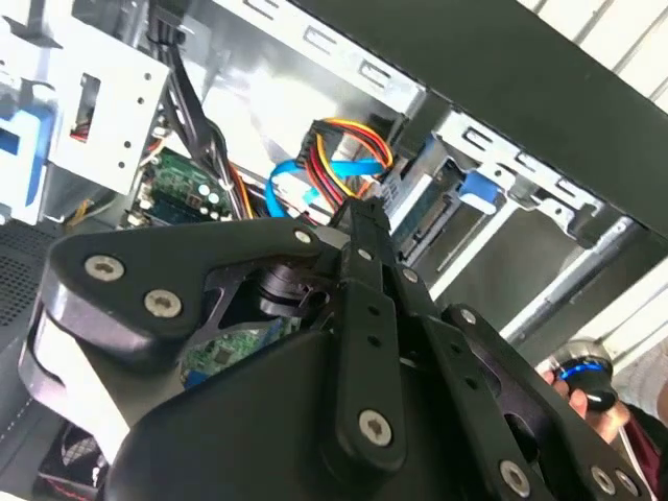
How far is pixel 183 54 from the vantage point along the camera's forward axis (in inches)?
9.68

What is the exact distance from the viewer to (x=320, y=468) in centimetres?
6.1

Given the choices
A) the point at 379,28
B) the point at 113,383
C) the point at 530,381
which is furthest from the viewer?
the point at 379,28

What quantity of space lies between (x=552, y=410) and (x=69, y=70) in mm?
193

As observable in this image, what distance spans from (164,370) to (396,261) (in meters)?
0.082

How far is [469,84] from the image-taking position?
145 mm

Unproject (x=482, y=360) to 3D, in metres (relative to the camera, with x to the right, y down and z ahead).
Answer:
(0.039, 0.029, 0.107)

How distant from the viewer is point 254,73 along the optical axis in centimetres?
30.8

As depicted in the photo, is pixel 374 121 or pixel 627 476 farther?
pixel 374 121

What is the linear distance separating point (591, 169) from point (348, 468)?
155 mm

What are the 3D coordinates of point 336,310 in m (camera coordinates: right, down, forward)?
(0.001, 0.014, 0.091)

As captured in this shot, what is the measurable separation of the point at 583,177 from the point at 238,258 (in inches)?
5.59

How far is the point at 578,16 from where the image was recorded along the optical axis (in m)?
0.288

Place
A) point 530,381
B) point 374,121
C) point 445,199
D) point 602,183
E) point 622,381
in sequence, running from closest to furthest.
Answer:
point 530,381 → point 602,183 → point 445,199 → point 374,121 → point 622,381

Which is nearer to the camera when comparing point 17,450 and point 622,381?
point 17,450

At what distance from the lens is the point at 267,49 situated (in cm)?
29.9

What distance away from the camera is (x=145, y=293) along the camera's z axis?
70mm

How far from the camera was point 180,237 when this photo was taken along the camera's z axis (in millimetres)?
88

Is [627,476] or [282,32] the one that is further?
[282,32]

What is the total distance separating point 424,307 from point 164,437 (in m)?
0.077

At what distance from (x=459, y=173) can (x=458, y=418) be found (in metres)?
0.136

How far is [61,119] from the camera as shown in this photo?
16.6 centimetres

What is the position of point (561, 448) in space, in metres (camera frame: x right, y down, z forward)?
(0.048, 0.042, 0.086)
